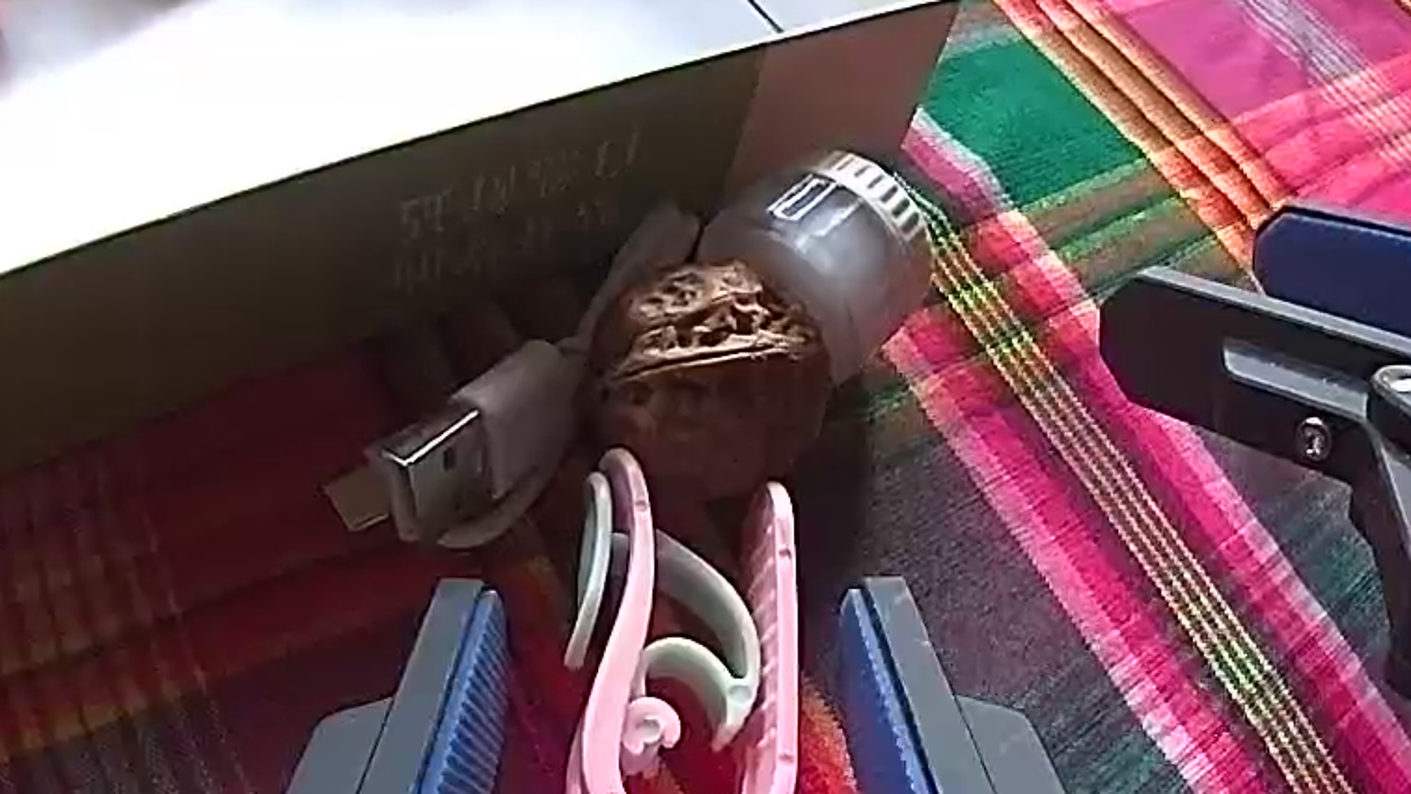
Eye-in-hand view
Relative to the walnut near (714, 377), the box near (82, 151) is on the left in the image.
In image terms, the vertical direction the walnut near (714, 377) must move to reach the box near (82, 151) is up.
